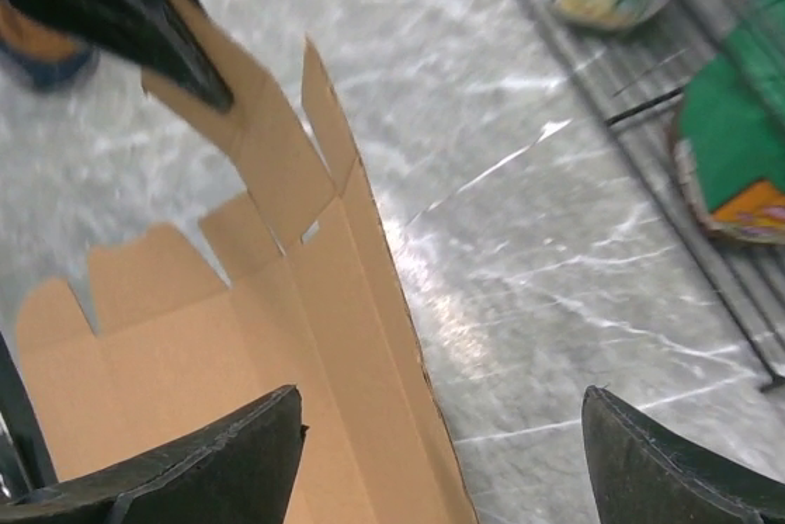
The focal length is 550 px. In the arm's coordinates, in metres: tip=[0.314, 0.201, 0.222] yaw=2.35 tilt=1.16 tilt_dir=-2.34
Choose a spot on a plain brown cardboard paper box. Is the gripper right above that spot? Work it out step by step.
Plain brown cardboard paper box: at (311, 313)
Spot straight below the gripper: (471, 453)
Gap right in the picture ≈ -0.076 m
Gap up in the picture ≈ 0.061 m
Picture right, in the arm's axes = (cos(yaw), sin(yaw)) = (cos(2.35), sin(2.35)) = (-0.703, 0.711)
Picture up, in the arm's axes = (-sin(yaw), cos(yaw)) = (-0.711, -0.703)
Move = gap right × picture right + gap up × picture up = -0.076 × (-0.703, 0.711) + 0.061 × (-0.711, -0.703) = (0.010, -0.097) m
Goal = tip + move = (0.314, 0.201) + (0.010, -0.097) = (0.324, 0.104) m
Length of the move = √(0.010² + (-0.097)²) = 0.098 m
Lined up (within 0.02 m)? 0.098 ≥ 0.02, so no
